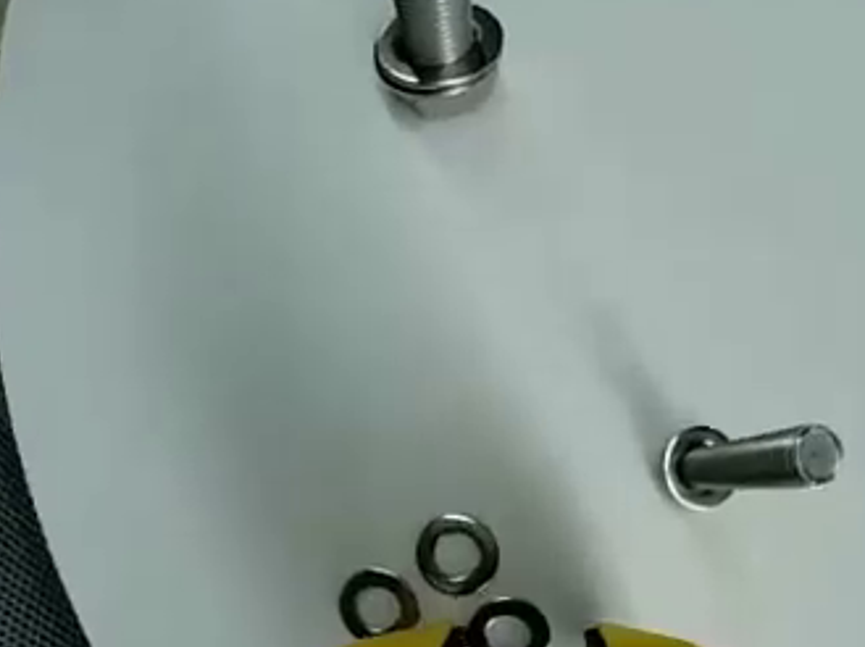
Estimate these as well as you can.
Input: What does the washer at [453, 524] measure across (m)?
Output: 0.019 m
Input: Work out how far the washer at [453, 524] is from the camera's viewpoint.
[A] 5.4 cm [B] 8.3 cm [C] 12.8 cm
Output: C
